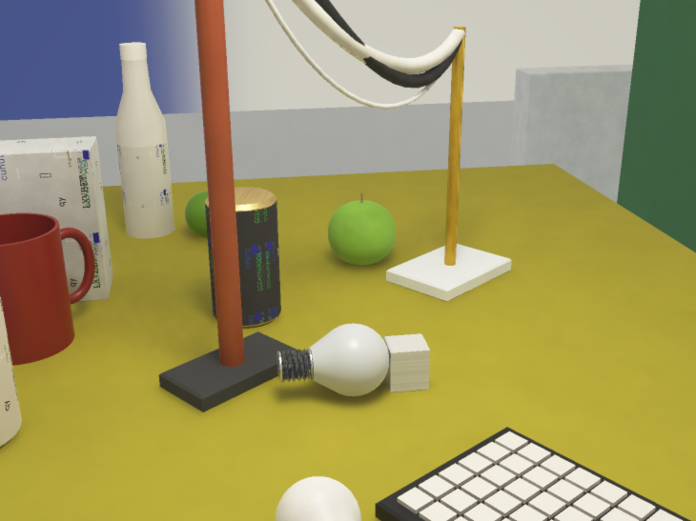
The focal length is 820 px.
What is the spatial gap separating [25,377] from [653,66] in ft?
5.61

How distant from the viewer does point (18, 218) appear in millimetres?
753

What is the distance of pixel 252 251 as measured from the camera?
74.5 cm

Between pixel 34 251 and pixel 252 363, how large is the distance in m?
0.21

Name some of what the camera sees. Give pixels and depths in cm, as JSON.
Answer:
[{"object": "mug", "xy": [26, 278], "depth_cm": 69.0}, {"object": "block", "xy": [407, 363], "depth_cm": 65.5}, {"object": "bulb", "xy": [339, 361], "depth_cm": 62.9}, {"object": "bottle", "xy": [142, 150], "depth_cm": 97.5}]

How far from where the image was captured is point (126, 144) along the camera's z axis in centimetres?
97.4

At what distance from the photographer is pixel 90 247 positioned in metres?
0.78

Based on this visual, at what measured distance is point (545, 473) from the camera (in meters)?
0.53

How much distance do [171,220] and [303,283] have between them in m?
0.24

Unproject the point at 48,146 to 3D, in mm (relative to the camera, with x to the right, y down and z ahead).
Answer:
(-293, -112, 800)

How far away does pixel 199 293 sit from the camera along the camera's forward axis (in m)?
0.85

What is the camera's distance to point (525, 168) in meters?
1.31

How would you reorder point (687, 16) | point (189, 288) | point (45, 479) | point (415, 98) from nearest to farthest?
point (45, 479)
point (415, 98)
point (189, 288)
point (687, 16)

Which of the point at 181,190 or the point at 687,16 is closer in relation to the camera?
the point at 181,190

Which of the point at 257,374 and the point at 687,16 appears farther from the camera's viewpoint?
the point at 687,16

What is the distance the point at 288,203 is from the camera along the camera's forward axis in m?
1.15

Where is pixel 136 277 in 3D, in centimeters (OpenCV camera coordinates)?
(-23.0, 1.9, 89.6)

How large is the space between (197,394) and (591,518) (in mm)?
302
